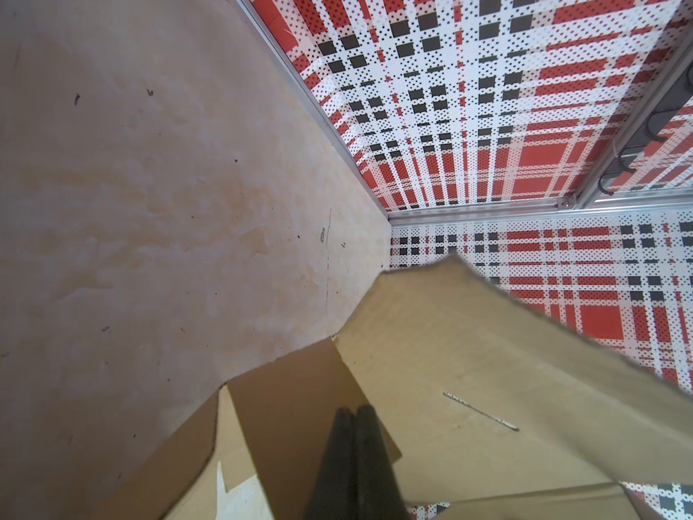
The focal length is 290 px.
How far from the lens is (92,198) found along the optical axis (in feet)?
0.587

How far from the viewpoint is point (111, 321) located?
187 millimetres

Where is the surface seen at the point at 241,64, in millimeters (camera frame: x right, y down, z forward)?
(-104, -182, 293)

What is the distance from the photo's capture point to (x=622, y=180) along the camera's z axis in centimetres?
58.9

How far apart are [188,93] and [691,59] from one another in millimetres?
505

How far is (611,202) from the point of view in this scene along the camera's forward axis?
0.648 meters

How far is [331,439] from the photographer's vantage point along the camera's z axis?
3.09 inches

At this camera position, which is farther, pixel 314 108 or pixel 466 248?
pixel 466 248

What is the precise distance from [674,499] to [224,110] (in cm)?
97.9

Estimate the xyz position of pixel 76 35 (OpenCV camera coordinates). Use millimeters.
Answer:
(-156, -121, 173)

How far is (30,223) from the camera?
0.507 feet

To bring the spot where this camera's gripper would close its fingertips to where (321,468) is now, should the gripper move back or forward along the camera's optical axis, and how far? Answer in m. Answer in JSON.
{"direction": "back", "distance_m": 0.025}

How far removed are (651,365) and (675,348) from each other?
5.5cm

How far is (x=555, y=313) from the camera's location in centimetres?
67.1

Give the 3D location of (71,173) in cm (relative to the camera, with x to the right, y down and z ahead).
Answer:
(-15.5, -4.6, 17.0)

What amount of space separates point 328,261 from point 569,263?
60.1 centimetres

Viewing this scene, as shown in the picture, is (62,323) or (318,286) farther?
(318,286)

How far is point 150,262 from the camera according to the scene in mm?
209

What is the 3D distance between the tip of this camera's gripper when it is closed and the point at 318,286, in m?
0.334

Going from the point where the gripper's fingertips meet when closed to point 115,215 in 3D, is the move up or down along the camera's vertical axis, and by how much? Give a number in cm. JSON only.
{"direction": "up", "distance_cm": 7.6}

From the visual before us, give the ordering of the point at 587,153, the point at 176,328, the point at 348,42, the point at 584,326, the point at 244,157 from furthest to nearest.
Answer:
the point at 584,326
the point at 587,153
the point at 348,42
the point at 244,157
the point at 176,328

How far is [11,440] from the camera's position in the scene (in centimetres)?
14.8

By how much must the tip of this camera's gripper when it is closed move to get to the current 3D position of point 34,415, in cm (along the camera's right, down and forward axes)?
(-16.1, 2.4, 6.1)

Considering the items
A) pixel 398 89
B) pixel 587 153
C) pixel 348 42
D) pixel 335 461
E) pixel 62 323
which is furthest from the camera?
pixel 587 153

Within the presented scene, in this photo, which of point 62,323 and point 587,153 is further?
point 587,153

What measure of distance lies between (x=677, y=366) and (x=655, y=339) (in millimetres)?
55

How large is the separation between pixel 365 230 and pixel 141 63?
0.452 meters
